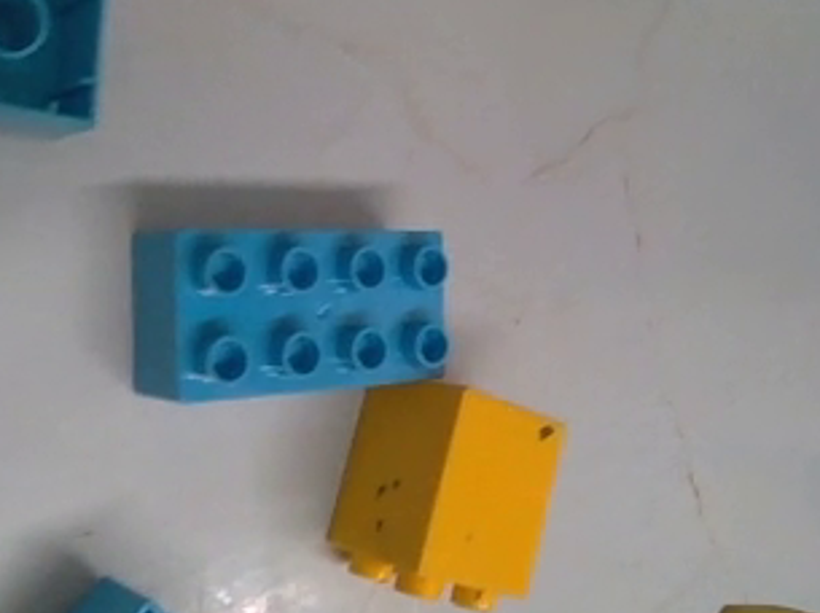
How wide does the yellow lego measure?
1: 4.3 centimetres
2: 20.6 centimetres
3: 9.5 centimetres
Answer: 1
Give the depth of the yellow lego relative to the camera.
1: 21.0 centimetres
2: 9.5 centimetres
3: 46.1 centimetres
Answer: 1
